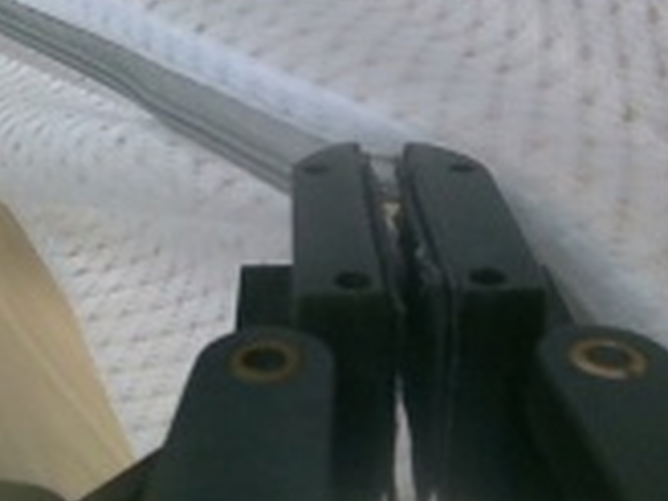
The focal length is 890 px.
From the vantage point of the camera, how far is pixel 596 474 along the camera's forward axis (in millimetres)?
59

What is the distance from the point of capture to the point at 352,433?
0.259 ft

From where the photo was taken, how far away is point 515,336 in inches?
3.00

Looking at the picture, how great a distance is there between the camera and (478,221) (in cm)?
8.7

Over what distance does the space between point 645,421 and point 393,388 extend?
0.91 inches

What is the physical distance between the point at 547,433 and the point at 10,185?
16.1 cm

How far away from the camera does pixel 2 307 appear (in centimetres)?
26.8

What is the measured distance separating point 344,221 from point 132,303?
0.392 ft

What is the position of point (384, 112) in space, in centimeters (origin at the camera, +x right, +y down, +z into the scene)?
(0.8, -2.1, 13.3)

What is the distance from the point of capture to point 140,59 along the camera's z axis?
0.168m

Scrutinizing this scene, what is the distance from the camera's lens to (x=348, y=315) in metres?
0.077

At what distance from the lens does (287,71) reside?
5.89 inches

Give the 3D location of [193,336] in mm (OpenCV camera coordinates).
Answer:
(-30, 18, 188)

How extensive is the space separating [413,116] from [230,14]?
0.165 ft

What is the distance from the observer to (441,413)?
80 millimetres

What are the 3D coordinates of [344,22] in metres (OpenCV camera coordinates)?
(0.002, -0.042, 0.159)
